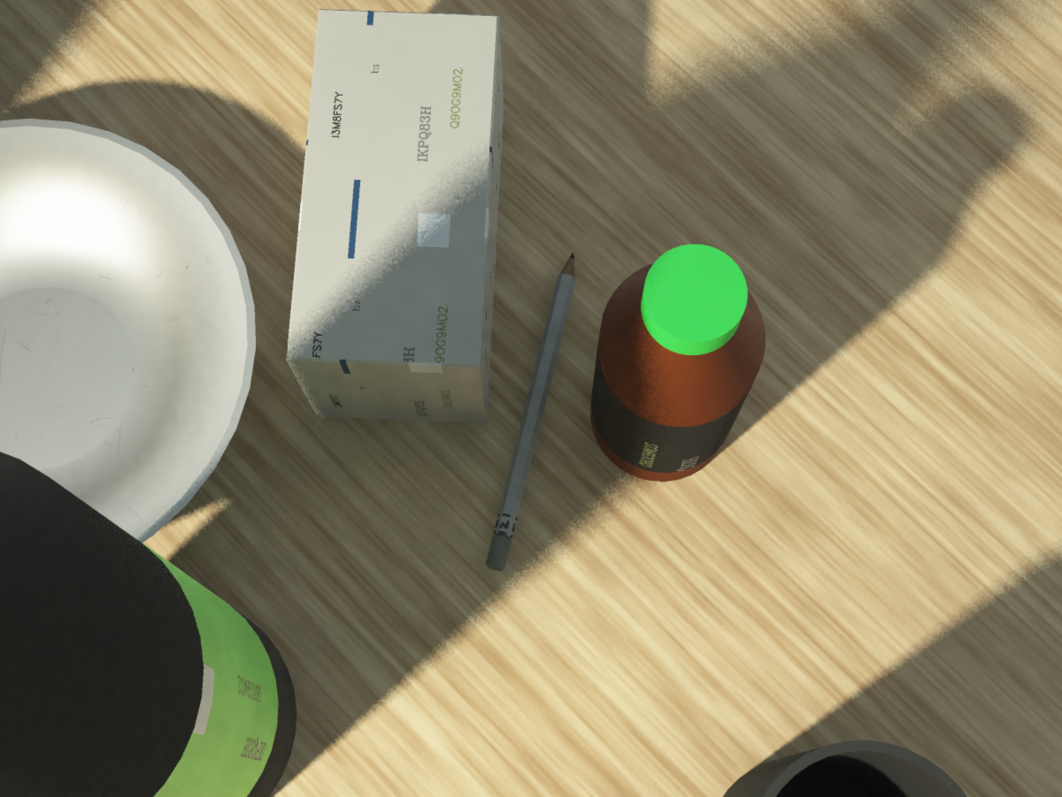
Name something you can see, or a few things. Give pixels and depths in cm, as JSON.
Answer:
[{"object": "box", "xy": [399, 217], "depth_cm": 50.8}]

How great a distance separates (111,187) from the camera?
0.566 m

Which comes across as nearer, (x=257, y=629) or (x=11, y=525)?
(x=11, y=525)

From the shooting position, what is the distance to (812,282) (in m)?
0.578

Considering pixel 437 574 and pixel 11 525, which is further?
pixel 437 574

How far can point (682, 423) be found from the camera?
47.7 cm

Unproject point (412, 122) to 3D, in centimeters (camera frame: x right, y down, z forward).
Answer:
(-4.1, -9.5, 51.8)

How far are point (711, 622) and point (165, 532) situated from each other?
0.664ft

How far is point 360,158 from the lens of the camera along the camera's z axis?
514 millimetres

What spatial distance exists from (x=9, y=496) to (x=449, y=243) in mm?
227

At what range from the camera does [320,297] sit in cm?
50.1

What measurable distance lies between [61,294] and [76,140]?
60mm

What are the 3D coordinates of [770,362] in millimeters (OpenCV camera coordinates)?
(91, -14, 570)

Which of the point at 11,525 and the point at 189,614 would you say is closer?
the point at 11,525

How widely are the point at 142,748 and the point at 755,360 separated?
222 mm

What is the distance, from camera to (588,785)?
1.732ft

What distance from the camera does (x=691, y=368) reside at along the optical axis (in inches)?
17.80

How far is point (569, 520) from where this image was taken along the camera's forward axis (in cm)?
55.4
